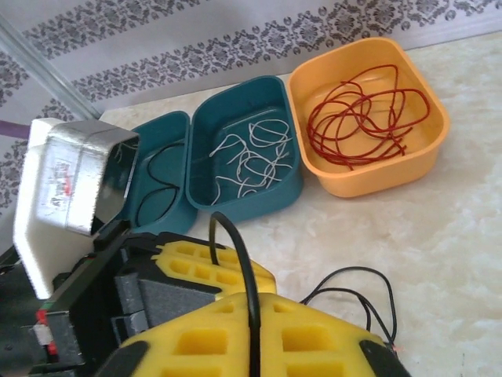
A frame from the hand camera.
| the orange bin at (376, 181) forward separation from fingertips along the gripper's axis | 25.4 cm |
| the orange bin at (376, 181) L/R of the fingertips | right |
